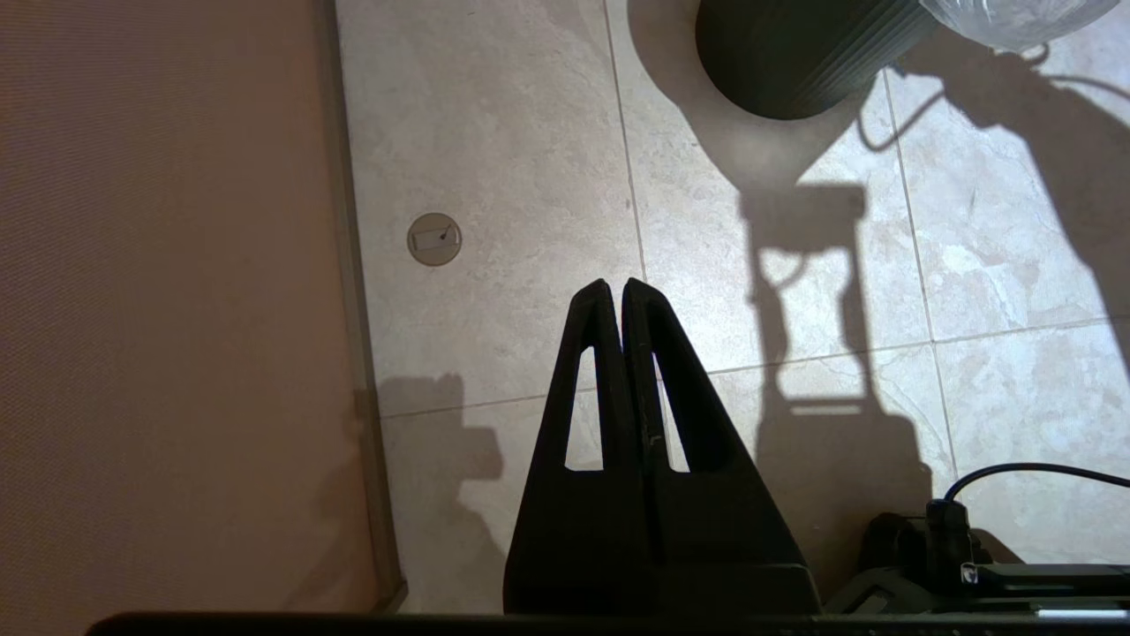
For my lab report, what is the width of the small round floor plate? 5.8cm
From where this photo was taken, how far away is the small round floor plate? 63.0cm
